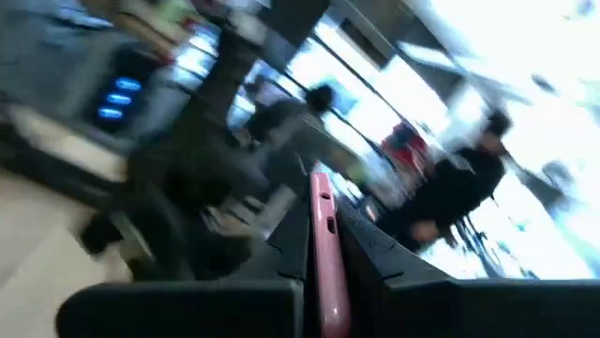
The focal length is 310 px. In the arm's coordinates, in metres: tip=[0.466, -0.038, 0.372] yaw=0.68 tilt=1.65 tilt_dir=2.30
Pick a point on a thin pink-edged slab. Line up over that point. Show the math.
Thin pink-edged slab: at (325, 246)
Going straight down, the gripper lands: below the picture
Offset right in the picture ≈ -0.005 m
Offset up in the picture ≈ -0.025 m, ignoring height (the point only appears above the landing spot because of the viewpoint)
Picture right, in the arm's axes = (cos(yaw), sin(yaw)) = (cos(0.68), sin(0.68)) = (0.778, 0.629)
Picture up, in the arm's axes = (-sin(yaw), cos(yaw)) = (-0.629, 0.778)
Move = offset right × picture right + offset up × picture up = -0.005 × (0.778, 0.629) + (-0.025) × (-0.629, 0.778) = (0.012, -0.023) m
Goal = tip + move = (0.466, -0.038) + (0.012, -0.023) = (0.478, -0.061) m
Distance to move = √(0.012² + (-0.023)²) = 0.026 m
Lined up already (within 0.02 m)? 0.026 ≥ 0.02, so no
